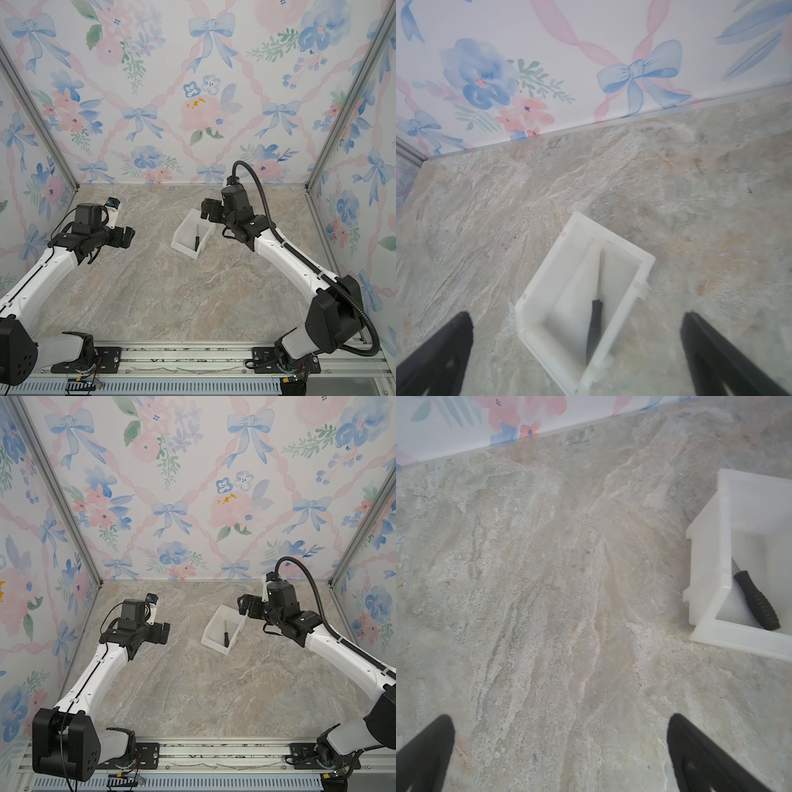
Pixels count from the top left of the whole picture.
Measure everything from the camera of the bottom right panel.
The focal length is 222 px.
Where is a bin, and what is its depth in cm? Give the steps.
Pixel: (708, 561)
Edges: (758, 654), (787, 479)
Span in the image = sqrt((787 - 758)^2 + (654 - 479)^2) = 177 px
Physical span ≈ 18.2 cm
Distance from the camera = focal length * physical span / span in the image = 222 * 18.2 / 177 = 22.8 cm
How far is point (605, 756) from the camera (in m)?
0.23
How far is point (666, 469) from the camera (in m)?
0.34
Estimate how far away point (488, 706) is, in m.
0.25
